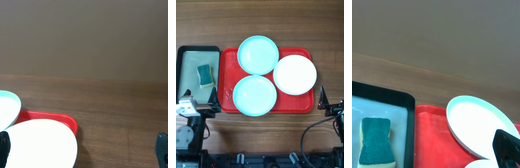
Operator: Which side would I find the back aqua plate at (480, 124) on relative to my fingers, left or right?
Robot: Right.
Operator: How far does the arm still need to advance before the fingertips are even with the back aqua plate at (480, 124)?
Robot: 24.3 cm.
